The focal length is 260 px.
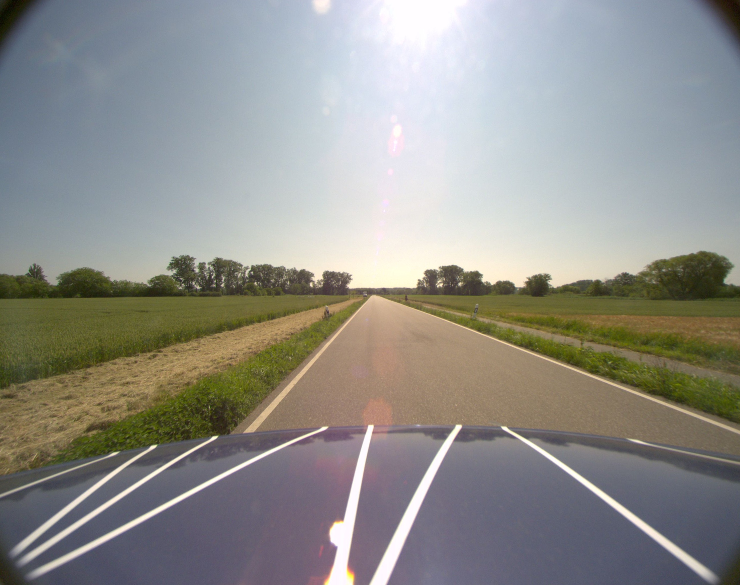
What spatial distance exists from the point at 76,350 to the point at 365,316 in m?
13.8

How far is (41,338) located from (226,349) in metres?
8.24

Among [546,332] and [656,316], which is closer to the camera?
[546,332]

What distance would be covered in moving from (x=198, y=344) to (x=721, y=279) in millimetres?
130051

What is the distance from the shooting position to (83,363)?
24.2ft

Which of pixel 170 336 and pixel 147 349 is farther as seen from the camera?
pixel 170 336

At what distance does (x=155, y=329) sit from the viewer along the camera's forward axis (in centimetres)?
1213

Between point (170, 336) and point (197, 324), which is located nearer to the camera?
point (170, 336)

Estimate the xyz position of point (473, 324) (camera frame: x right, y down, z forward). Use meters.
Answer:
(4.75, 1.33, 12.06)

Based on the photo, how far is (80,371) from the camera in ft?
23.9

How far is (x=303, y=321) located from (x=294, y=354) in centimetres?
1306

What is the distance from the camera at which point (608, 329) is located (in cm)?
1124

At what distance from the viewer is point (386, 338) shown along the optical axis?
929cm

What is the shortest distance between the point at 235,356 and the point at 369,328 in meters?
5.78

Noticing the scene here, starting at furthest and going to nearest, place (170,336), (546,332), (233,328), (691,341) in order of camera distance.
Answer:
(233,328), (546,332), (170,336), (691,341)

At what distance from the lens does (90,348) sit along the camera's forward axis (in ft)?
27.0

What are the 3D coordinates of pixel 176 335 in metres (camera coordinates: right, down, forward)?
(-8.28, 1.69, 11.06)

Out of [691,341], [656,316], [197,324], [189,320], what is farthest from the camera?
[656,316]

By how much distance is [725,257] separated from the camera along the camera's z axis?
76.1 m

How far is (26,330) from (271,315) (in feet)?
39.2

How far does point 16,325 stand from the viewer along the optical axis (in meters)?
15.3

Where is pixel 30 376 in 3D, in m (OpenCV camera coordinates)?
(-8.30, 1.97, 6.32)

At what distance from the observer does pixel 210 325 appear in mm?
13920
